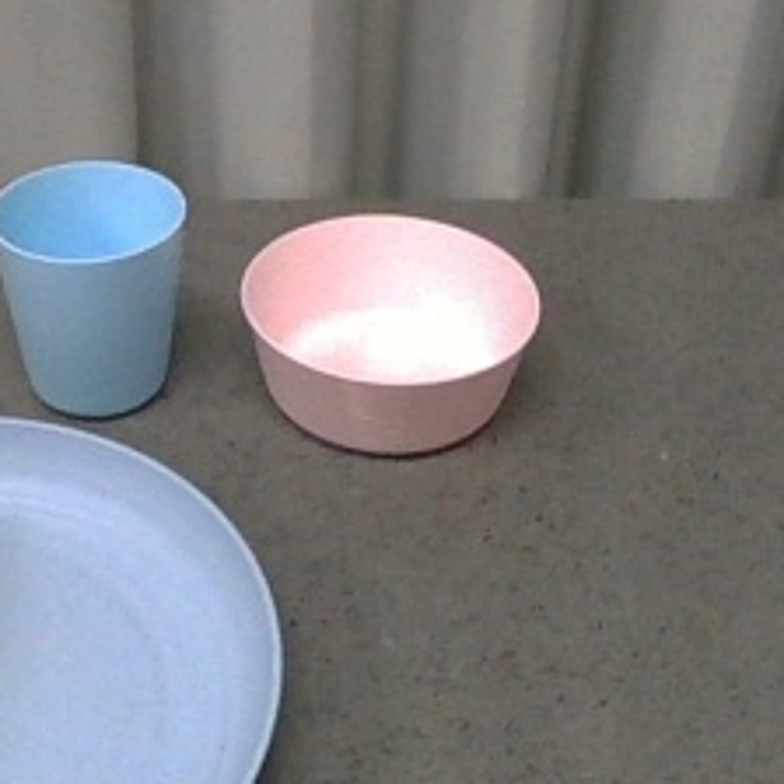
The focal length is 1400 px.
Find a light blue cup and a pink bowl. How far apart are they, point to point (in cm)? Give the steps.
Light blue cup: pixel (85, 232), depth ≈ 58.1 cm
Pink bowl: pixel (397, 320), depth ≈ 60.7 cm
Difference in the image plane ≈ 13.8 cm
Depth difference = 60.7 - 58.1 = 2.6 cm
Total distance = sqrt(difference in the image plane^2 + depth difference^2) = sqrt(13.8^2 + 2.6^2) = 14.0 cm
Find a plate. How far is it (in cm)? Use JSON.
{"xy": [68, 722], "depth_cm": 42.5}
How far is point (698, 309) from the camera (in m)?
0.627
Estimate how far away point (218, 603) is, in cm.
44.9
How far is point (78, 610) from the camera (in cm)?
46.4
